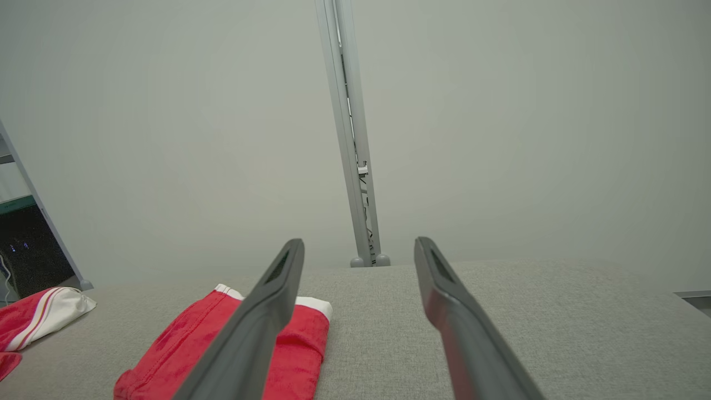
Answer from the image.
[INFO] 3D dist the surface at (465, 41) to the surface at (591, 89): 284 mm
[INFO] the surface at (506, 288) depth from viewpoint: 348 mm
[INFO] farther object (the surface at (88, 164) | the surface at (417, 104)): the surface at (88, 164)
